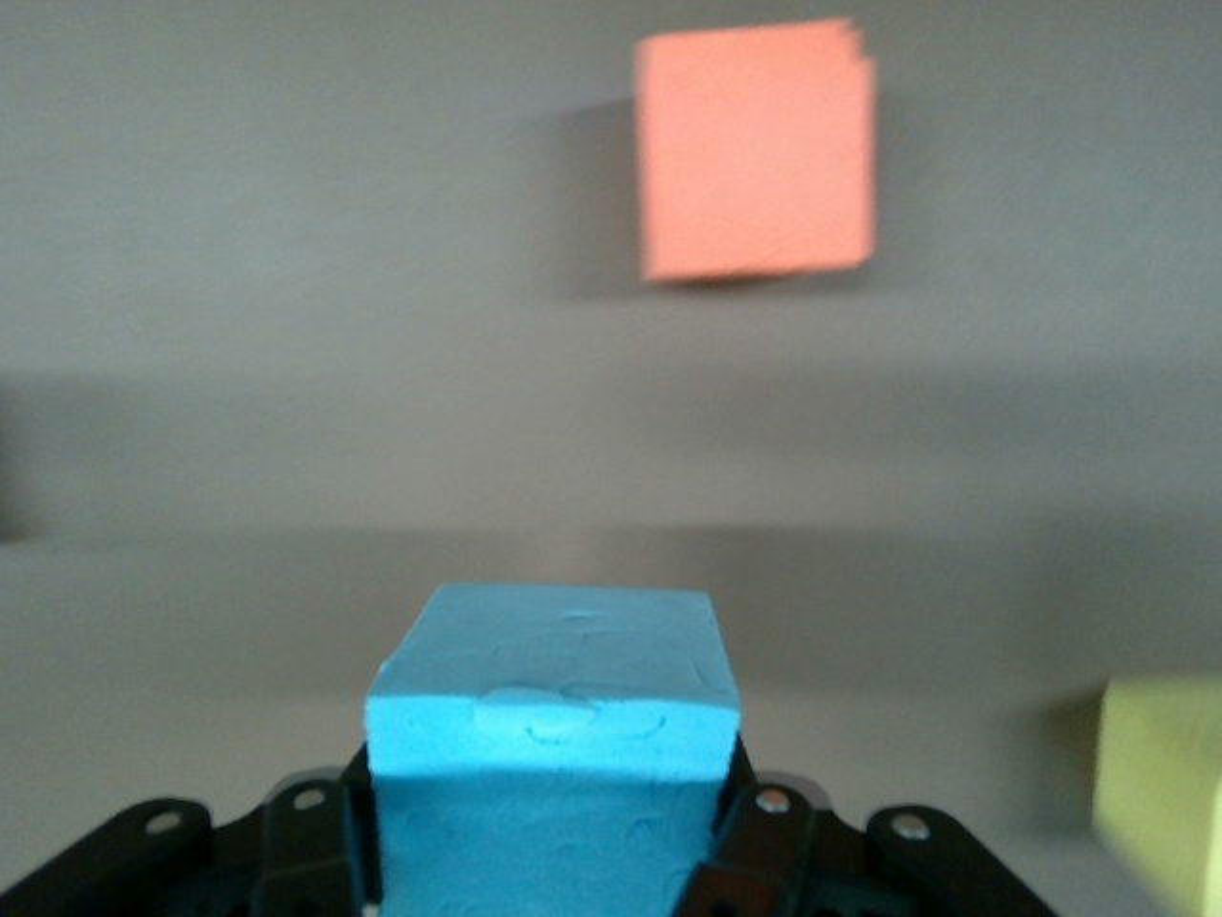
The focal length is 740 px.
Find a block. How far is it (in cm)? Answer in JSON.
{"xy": [554, 725], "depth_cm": 11.5}
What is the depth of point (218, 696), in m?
0.30
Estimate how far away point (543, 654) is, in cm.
13.3
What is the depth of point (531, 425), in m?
0.28
